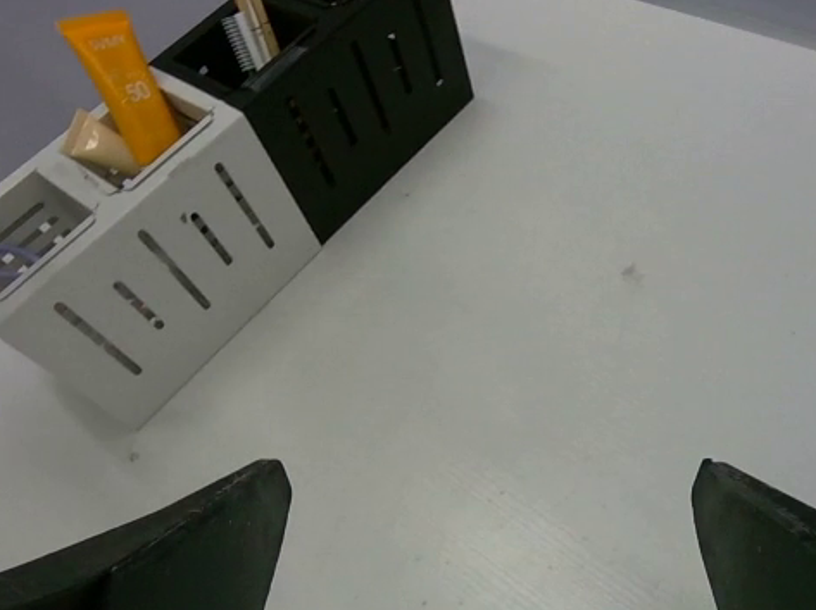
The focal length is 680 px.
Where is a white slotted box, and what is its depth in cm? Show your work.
Pixel: (164, 261)
Edge pixels: (19, 349), (248, 126)
Apparent size = sqrt((248 - 19)^2 + (349 - 126)^2) = 320 px
Real size ≈ 18.4 cm
Distance from the camera = focal length * real size / apparent size = 680 * 18.4 / 320 = 39.1 cm
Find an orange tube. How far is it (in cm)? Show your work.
Pixel: (102, 38)
Edge pixels: (101, 94), (147, 67)
Apparent size = sqrt((147 - 101)^2 + (94 - 67)^2) = 53 px
Real size ≈ 3.4 cm
Distance from the camera = focal length * real size / apparent size = 680 * 3.4 / 53 = 43.6 cm
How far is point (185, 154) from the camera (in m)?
0.397
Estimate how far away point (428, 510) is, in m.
0.393
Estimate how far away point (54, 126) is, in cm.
61.2
